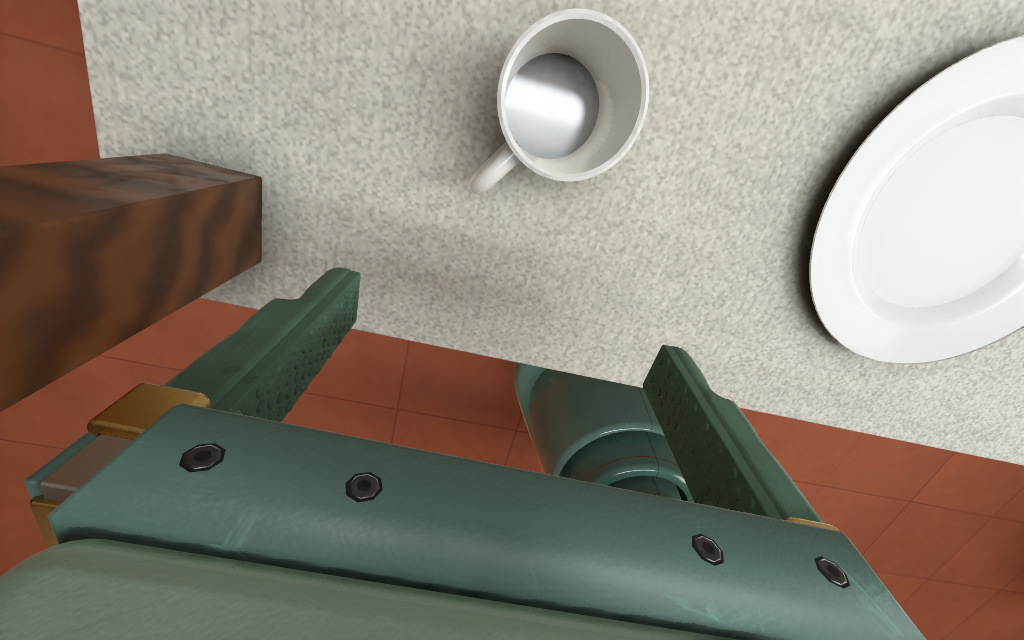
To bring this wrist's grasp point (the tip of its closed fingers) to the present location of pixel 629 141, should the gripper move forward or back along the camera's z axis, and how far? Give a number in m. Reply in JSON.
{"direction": "forward", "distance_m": 0.073}

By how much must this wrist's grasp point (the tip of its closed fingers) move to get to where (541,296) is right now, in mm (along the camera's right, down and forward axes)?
(26, -25, 213)

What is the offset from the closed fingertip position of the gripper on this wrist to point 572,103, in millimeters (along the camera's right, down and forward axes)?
(44, -160, 144)

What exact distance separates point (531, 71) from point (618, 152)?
0.360 ft

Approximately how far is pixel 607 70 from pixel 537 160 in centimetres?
6.7

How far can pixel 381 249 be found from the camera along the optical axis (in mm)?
343

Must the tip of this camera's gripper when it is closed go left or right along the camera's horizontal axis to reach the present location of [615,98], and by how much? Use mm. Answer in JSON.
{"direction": "right", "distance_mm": 65}

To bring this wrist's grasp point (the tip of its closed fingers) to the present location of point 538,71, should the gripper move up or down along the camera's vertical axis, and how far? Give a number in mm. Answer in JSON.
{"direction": "up", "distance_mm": 178}

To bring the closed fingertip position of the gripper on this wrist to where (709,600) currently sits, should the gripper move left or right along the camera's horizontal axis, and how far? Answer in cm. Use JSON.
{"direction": "right", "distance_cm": 2.6}

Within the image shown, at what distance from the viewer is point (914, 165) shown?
325 millimetres

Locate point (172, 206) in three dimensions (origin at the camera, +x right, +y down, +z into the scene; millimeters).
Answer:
(-189, -63, 229)

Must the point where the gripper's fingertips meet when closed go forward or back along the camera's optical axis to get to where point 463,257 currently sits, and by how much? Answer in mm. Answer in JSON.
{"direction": "forward", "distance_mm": 195}

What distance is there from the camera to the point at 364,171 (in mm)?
317

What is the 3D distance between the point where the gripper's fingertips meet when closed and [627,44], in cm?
16.3

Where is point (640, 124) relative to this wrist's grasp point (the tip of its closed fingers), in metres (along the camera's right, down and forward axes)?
(0.069, -0.110, 0.069)

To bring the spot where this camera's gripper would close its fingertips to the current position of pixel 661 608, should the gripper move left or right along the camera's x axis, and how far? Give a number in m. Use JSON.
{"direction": "right", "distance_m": 0.019}

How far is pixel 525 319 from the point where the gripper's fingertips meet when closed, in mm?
222

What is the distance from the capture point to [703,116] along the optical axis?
30.9cm

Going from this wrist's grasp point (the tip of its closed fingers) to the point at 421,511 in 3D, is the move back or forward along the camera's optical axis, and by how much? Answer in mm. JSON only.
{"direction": "back", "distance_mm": 98}

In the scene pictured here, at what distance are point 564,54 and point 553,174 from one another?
11.5cm
